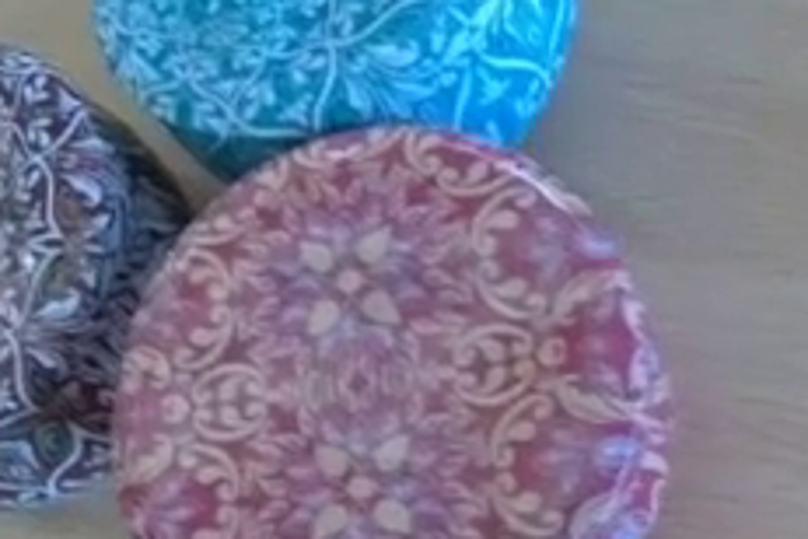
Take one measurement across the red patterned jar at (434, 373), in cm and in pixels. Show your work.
Actual size ≈ 6.0 cm
Edges: (119, 490), (638, 298)
Apparent size = sqrt((638 - 119)^2 + (490 - 298)^2) = 553 px
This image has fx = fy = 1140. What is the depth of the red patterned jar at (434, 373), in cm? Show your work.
Distance = focal length * actual size / apparent size = 1140 * 6.0 / 553 = 12.4 cm
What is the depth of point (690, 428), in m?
0.145
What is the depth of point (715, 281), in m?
0.149
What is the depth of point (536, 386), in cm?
11.4
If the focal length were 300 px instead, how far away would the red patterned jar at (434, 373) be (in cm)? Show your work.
Distance = focal length * actual size / apparent size = 300 * 6.0 / 553 = 3.3 cm
